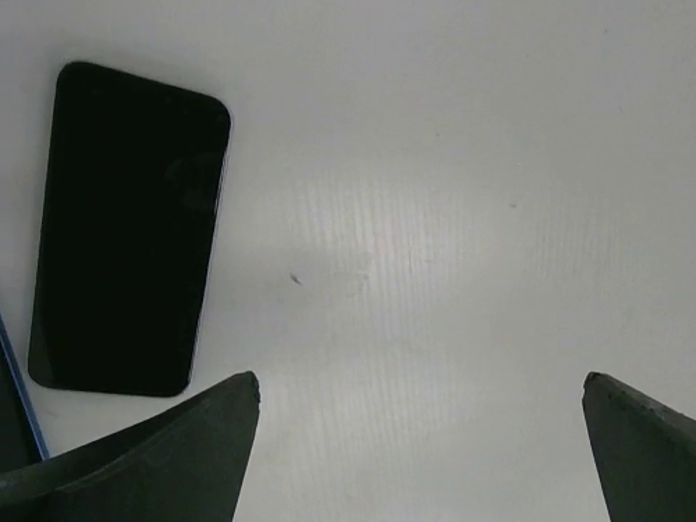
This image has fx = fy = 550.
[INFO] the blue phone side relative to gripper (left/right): left
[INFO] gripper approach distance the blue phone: 3 cm
